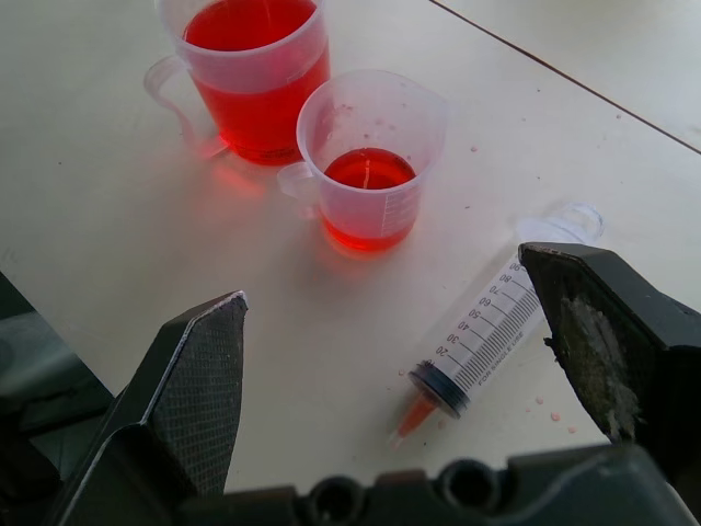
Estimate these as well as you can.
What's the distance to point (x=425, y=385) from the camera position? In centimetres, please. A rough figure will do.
Roughly 24 centimetres from the viewpoint.
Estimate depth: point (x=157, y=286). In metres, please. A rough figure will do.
It's 0.27 metres away.
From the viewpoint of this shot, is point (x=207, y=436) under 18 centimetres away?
yep
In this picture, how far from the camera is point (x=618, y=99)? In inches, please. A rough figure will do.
I'd estimate 13 inches.
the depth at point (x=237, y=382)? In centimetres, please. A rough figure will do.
Depth: 9 centimetres.
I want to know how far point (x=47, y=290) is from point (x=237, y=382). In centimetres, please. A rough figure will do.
approx 25 centimetres
